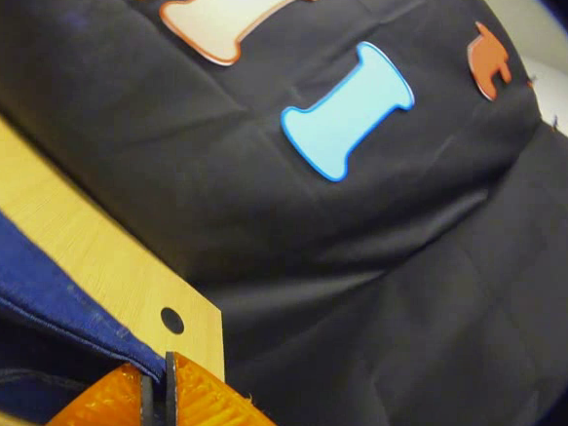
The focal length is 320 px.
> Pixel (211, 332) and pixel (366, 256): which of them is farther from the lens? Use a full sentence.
Between pixel (211, 332) and pixel (366, 256), the more distant from the lens is pixel (366, 256).
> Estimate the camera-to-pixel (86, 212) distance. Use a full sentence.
From the viewpoint of this photo, pixel (86, 212) is 42.8 centimeters away.
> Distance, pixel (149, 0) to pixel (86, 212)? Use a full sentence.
In the real scene, pixel (149, 0) and pixel (86, 212) are separated by 39.3 centimeters, point to point.
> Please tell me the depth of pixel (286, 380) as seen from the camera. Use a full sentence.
Seen from the camera, pixel (286, 380) lies at a depth of 68.2 centimeters.
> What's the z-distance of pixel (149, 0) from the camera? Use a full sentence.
The distance between the lens and pixel (149, 0) is 30.4 centimeters.
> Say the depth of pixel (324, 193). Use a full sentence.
In this image, the depth of pixel (324, 193) is roughly 55.1 centimeters.
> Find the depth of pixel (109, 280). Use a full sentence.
Seen from the camera, pixel (109, 280) lies at a depth of 38.5 centimeters.
